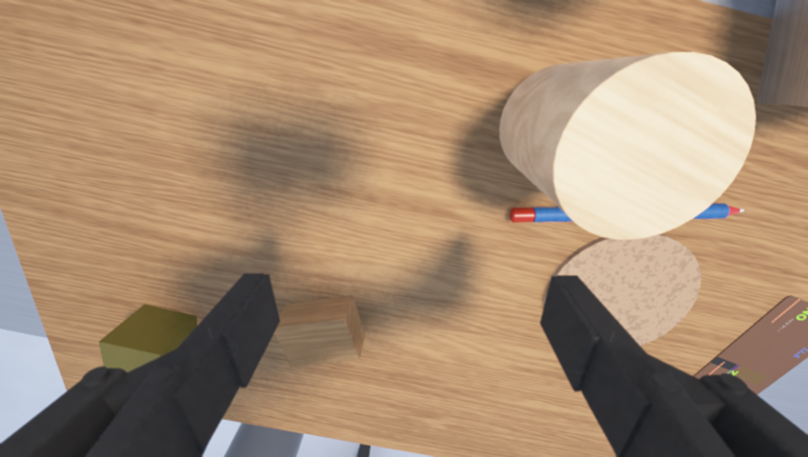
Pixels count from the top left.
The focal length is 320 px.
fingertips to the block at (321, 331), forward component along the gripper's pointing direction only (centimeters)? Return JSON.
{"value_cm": 5.4}

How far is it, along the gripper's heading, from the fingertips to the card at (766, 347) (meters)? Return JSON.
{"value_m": 0.068}

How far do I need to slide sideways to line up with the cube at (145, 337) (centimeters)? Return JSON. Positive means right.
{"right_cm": -16.9}

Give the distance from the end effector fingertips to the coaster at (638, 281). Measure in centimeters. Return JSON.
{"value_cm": 16.4}

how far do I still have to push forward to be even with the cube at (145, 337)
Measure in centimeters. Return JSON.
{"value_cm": 5.5}

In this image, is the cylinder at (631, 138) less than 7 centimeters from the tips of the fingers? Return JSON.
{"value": false}

